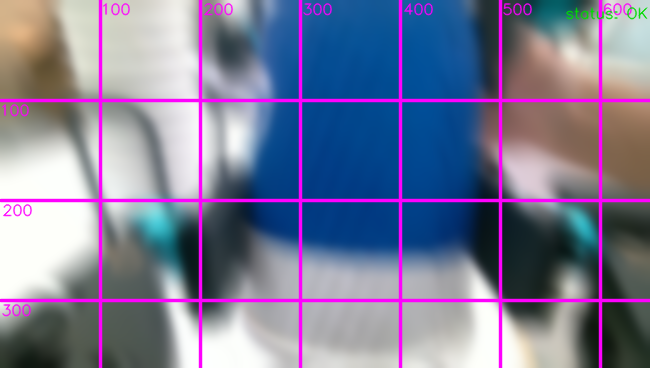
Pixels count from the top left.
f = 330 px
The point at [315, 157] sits 70 mm from the camera.
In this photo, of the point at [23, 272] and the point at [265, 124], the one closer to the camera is the point at [265, 124].
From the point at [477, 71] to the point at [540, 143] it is 159 mm.
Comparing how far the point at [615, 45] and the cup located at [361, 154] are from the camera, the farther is the point at [615, 45].
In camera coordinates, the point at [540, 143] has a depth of 211 mm.
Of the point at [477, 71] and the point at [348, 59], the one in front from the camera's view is the point at [348, 59].
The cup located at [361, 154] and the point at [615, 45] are 5528 mm apart.
